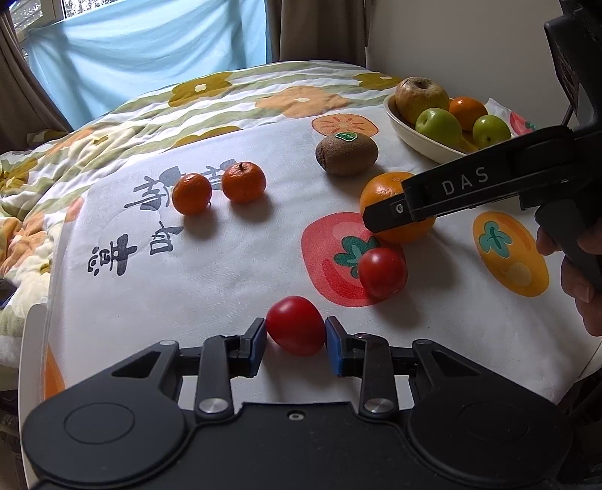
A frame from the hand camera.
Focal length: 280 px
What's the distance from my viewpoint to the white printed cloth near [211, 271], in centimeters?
19.9 cm.

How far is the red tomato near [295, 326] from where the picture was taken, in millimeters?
139 mm.

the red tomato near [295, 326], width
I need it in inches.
1.1 in.

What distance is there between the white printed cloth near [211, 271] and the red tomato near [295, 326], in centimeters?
9.0 cm.

